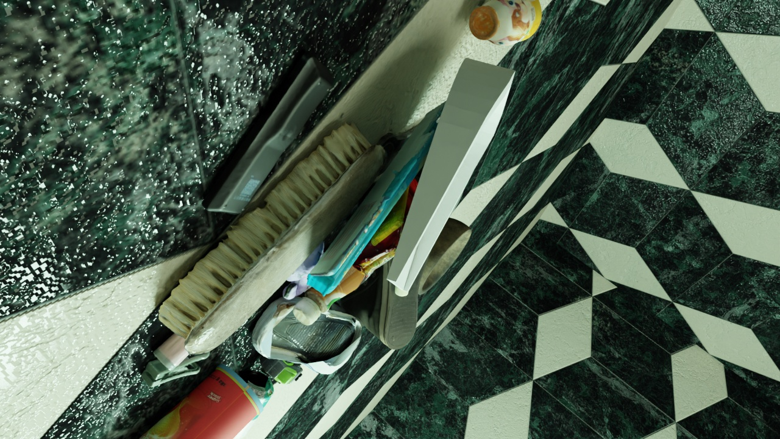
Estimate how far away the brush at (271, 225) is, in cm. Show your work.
Opposite edges: (366, 138), (177, 336)
Real size across the line of sight ~ 26.5 cm
Size in pixels = sqrt((366 - 177)**2 + (336 - 138)**2) = 274 px
Focal length ~ 560 px
Distance = focal length * real size / size in pixels = 560 * 26.5 / 274 = 54.2 cm
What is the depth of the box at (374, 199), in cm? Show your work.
Opposite edges: (442, 107), (313, 287)
Real size across the line of sight ~ 23.7 cm
Size in pixels = sqrt((442 - 313)**2 + (287 - 107)**2) = 221 px
Distance = focal length * real size / size in pixels = 560 * 23.7 / 221 = 60.1 cm
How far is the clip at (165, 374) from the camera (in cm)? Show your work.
Opposite edges: (141, 376), (209, 355)
Real size across the line of sight ~ 7.4 cm
Size in pixels = sqrt((209 - 141)**2 + (376 - 355)**2) = 71 px
Distance = focal length * real size / size in pixels = 560 * 7.4 / 71 = 58.4 cm
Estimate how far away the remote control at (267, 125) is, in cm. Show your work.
Opposite edges: (321, 64), (215, 212)
Real size across the line of sight ~ 15.0 cm
Size in pixels = sqrt((321 - 215)**2 + (212 - 64)**2) = 182 px
Distance = focal length * real size / size in pixels = 560 * 15.0 / 182 = 46.2 cm
